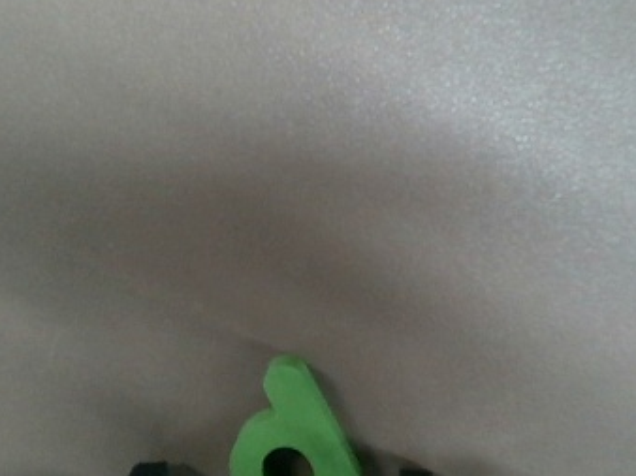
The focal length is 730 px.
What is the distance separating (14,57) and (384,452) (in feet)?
0.365

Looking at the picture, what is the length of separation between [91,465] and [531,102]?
120 mm

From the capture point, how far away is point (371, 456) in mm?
154

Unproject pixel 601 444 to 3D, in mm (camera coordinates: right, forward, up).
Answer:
(60, 151, -44)

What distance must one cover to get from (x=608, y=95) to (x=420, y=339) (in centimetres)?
6.1

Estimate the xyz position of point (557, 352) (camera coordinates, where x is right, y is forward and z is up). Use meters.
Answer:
(0.049, 0.149, -0.024)

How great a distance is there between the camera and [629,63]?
140 mm

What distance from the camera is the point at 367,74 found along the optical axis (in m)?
0.143

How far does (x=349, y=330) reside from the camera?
0.151 metres

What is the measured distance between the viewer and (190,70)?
14.5 cm

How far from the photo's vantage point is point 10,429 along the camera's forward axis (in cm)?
15.8

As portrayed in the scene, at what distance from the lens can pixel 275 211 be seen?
5.84 inches

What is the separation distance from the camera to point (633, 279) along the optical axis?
14.6 centimetres

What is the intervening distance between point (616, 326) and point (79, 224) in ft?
0.368

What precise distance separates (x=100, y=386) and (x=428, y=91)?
92 millimetres

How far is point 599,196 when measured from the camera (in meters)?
0.144

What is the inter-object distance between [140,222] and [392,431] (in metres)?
0.068

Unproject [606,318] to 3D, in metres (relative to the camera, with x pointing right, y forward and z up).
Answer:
(0.059, 0.147, -0.017)
